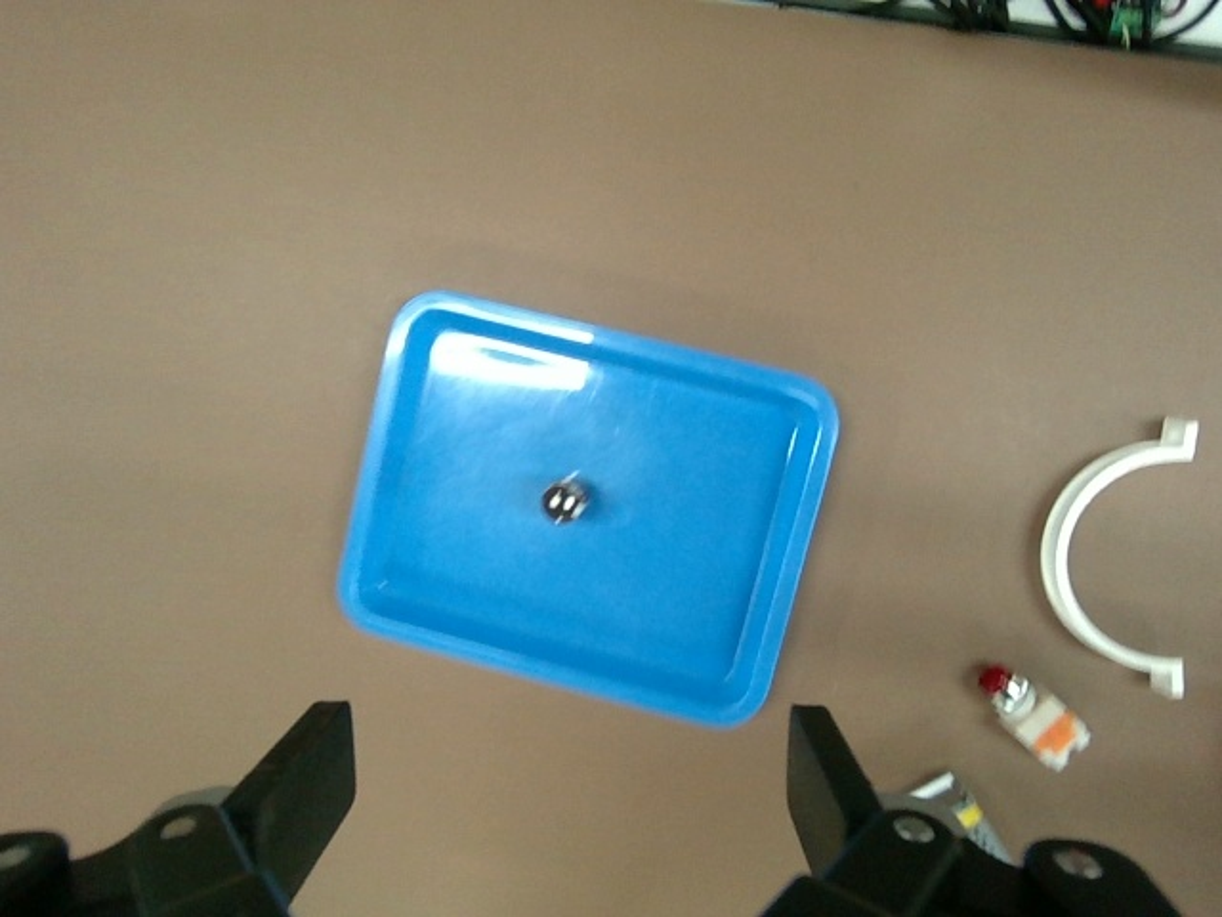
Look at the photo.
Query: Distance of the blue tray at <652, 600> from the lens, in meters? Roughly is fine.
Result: 0.57
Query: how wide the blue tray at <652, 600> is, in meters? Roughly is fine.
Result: 0.33
